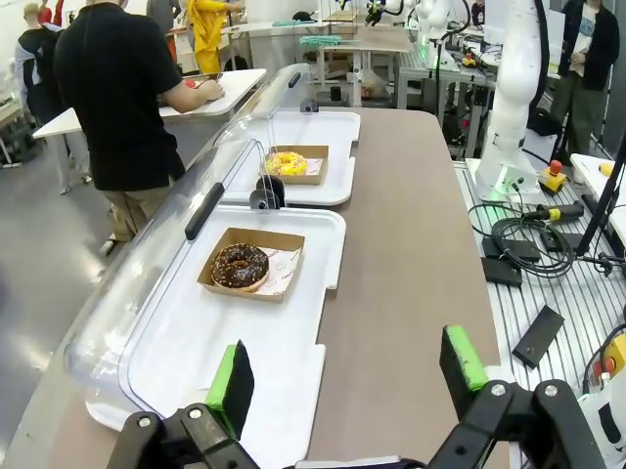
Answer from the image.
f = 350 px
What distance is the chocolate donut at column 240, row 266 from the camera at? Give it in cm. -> 54.9
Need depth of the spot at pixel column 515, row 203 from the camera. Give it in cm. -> 90.3
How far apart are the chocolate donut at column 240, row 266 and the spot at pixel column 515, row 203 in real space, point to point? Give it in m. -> 0.799
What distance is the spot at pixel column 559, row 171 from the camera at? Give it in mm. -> 923
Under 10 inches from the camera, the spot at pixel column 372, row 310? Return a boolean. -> false
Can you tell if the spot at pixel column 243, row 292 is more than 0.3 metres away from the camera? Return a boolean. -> true
